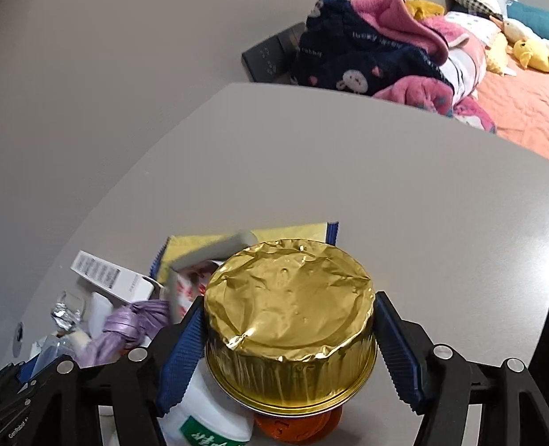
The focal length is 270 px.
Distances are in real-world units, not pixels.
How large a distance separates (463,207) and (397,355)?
0.448 feet

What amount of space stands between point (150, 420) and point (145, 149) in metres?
0.412

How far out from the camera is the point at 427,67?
30.5cm

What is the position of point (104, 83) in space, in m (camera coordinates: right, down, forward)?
(-0.241, -0.196, 0.289)

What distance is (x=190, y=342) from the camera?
0.089 m

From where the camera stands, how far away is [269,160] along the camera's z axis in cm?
26.0

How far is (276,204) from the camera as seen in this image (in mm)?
222

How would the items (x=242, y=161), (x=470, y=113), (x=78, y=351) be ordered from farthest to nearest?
1. (x=470, y=113)
2. (x=242, y=161)
3. (x=78, y=351)

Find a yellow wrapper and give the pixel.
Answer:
(282, 236)

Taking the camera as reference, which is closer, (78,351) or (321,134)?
(78,351)

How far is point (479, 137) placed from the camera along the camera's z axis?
18.6cm

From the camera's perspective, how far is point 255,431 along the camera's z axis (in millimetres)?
126

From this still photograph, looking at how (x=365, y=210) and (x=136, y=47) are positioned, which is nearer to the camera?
(x=365, y=210)

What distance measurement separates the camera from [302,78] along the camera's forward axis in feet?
1.486

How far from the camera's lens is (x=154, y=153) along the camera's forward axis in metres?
0.372

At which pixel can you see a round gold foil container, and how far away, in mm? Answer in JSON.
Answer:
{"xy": [291, 326], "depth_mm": 90}

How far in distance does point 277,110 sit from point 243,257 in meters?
0.249

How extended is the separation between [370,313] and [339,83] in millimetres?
396

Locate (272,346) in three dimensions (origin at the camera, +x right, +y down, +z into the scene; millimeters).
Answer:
(-1, 41, 84)
